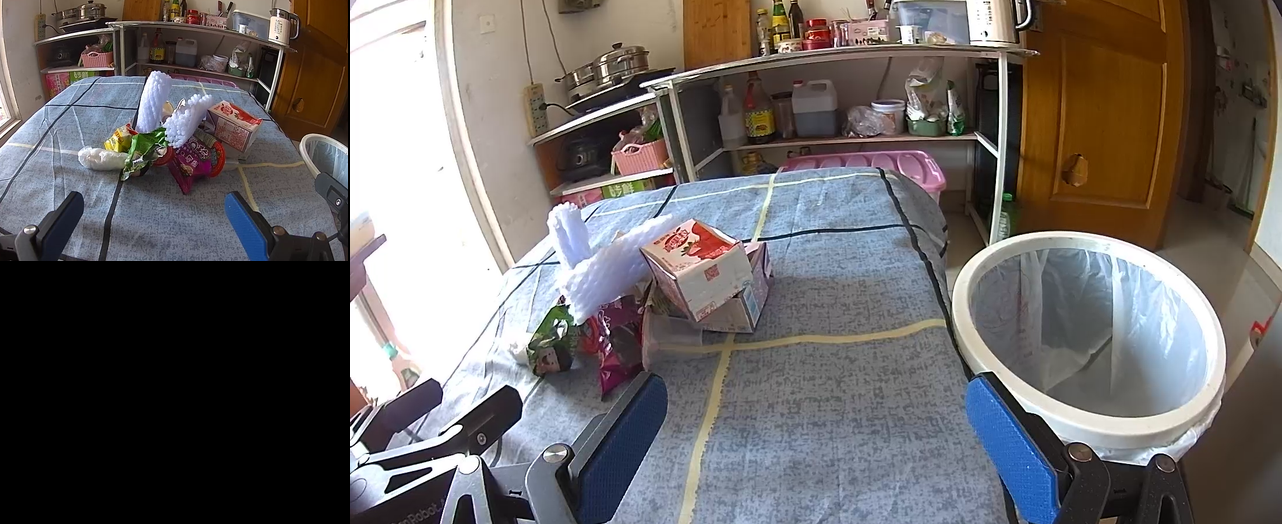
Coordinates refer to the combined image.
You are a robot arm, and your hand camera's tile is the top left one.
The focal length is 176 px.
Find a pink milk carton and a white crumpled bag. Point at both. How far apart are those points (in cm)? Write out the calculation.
Pink milk carton: pixel (236, 125), depth ≈ 19.9 cm
White crumpled bag: pixel (100, 159), depth ≈ 21.0 cm
Offset across the image ≈ 17.2 cm
Depth offset = 21.0 - 19.9 = 1.1 cm
Distance = sqrt(offset across the image^2 + depth offset^2) = sqrt(17.2^2 + 1.1^2) = 17.2 cm
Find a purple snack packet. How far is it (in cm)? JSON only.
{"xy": [191, 162], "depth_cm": 20.4}
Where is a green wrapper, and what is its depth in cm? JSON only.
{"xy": [144, 153], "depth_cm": 19.7}
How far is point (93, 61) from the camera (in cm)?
100.1
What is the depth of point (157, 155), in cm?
19.4
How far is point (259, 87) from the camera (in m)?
1.155
